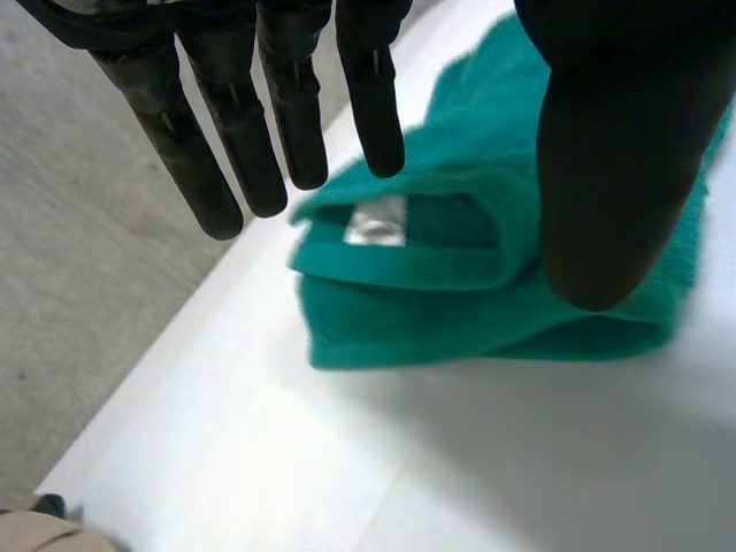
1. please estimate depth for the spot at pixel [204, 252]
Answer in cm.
Looks like 66.5 cm.
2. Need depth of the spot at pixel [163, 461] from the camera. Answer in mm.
The camera is 340 mm from the spot at pixel [163, 461].
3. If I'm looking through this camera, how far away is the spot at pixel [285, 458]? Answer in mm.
Roughly 247 mm from the viewpoint.
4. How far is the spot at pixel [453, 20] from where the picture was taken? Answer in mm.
Roughly 627 mm from the viewpoint.
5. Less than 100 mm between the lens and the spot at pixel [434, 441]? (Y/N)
N
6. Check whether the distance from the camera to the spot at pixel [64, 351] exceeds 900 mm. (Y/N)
N
